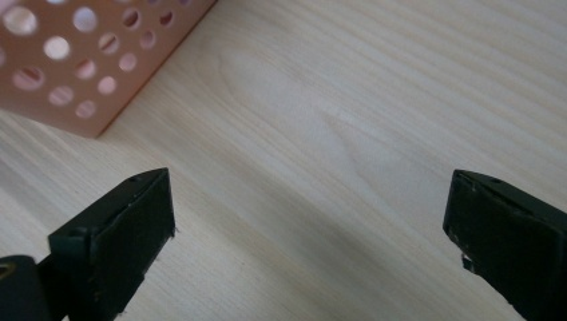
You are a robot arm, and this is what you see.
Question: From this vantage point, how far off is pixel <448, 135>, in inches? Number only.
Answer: 5.9

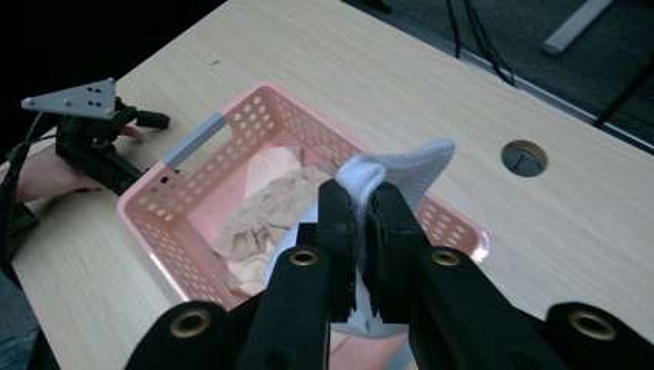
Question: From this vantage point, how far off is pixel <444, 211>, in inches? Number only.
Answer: 11.3

